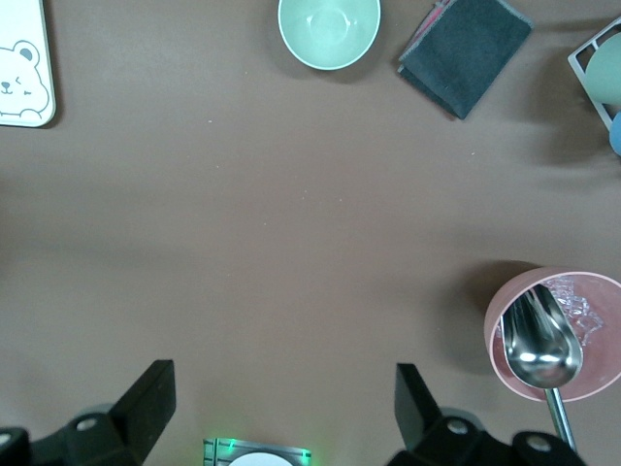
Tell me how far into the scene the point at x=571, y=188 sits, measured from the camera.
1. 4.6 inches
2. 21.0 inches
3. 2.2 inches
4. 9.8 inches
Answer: 2. 21.0 inches
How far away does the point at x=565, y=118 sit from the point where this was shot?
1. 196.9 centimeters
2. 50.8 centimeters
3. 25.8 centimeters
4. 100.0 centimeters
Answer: 2. 50.8 centimeters
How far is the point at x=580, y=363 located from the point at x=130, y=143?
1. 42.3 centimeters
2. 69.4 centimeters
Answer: 2. 69.4 centimeters
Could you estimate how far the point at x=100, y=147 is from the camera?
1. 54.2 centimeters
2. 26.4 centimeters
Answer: 1. 54.2 centimeters
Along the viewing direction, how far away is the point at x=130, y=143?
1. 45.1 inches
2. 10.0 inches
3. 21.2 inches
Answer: 3. 21.2 inches
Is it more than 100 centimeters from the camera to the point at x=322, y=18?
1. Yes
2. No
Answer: 2. No
